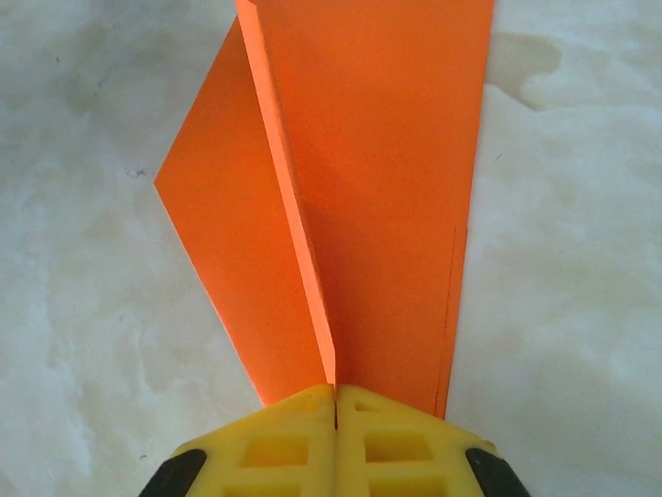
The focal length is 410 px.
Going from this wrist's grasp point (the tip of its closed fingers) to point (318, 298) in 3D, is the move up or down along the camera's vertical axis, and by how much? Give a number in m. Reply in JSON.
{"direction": "up", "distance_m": 0.024}

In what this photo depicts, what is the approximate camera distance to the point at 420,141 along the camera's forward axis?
11.8 cm

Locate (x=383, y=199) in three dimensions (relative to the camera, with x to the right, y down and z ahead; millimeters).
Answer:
(14, -15, 113)

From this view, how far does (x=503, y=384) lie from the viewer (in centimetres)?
9.2

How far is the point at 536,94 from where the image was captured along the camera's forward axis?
121mm

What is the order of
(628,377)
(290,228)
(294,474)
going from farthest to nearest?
(290,228)
(628,377)
(294,474)

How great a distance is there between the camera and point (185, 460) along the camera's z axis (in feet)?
0.200

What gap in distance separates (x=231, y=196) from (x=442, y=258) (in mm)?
67

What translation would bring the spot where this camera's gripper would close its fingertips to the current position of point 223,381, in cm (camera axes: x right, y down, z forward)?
(-2.9, -0.2, 1.3)

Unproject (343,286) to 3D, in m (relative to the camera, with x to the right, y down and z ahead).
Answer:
(0.003, 0.009, 0.106)

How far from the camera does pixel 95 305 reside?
12.6cm

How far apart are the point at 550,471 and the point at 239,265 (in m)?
0.090

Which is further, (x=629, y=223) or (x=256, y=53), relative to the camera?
(x=256, y=53)

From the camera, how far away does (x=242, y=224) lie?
12.4cm

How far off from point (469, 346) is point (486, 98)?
0.076 meters

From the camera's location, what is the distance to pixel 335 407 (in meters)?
0.078

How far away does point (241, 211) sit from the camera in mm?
125

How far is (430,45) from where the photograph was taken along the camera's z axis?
13.1 cm

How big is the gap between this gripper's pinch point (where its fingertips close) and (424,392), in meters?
0.021

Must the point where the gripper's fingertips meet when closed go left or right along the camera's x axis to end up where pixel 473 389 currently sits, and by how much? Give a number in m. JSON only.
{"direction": "right", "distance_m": 0.032}

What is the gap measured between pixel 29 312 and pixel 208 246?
2.54 inches

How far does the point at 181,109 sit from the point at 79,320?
8.3 centimetres

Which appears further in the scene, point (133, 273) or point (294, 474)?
point (133, 273)

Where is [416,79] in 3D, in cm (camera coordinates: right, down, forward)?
(2.6, -5.4, 12.6)

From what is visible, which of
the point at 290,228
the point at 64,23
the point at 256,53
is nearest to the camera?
the point at 290,228

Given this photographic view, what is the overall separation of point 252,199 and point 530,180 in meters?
0.080
